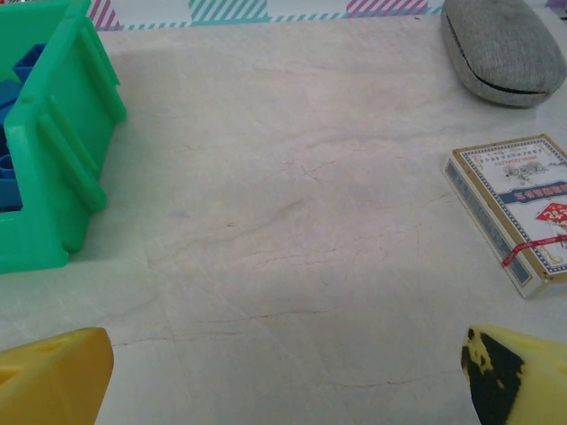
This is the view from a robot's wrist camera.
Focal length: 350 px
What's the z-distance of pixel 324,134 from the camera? 25.0 cm
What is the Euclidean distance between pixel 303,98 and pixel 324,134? 4.7 cm
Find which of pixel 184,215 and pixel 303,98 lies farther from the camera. pixel 303,98
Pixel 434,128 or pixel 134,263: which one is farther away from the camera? pixel 434,128
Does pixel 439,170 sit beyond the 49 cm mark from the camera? no
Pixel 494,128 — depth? 24.3 cm
